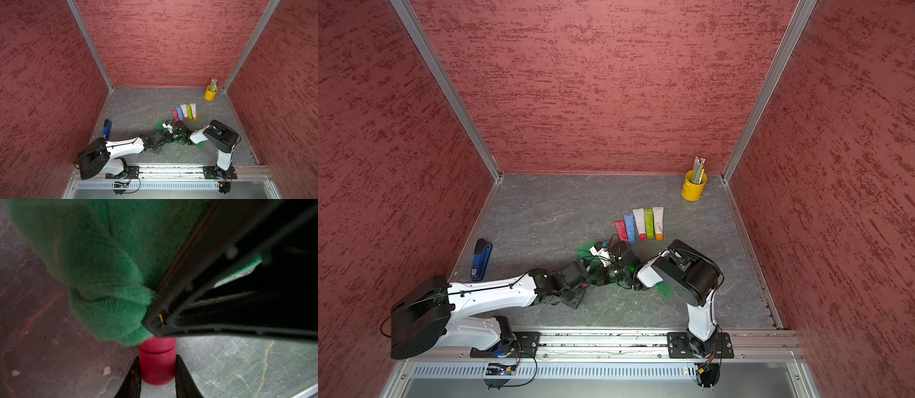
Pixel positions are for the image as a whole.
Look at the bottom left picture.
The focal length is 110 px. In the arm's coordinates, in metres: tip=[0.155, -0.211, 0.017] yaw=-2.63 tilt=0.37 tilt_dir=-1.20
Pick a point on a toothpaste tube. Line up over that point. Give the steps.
Toothpaste tube: pixel (156, 348)
Spot straight below the gripper: (157, 354)
Gap right in the image ≈ -0.002 m
Gap up in the image ≈ 0.021 m
Image right, in the arm's axes = (cos(yaw), sin(yaw)) = (cos(-2.63), sin(-2.63)) = (-0.872, -0.490)
Image up, in the arm's axes = (-sin(yaw), cos(yaw)) = (0.490, -0.872)
Move = gap right * image right + gap up * image up = -0.002 * (-0.872, -0.490) + 0.021 * (0.490, -0.872) = (0.012, -0.017) m
Target = tip + move = (0.155, -0.211) + (0.012, -0.017) = (0.167, -0.228) m
Length of the move = sqrt(0.012^2 + (-0.017)^2) = 0.021 m
Lined up already (within 0.02 m)? 0.021 >= 0.02, so no
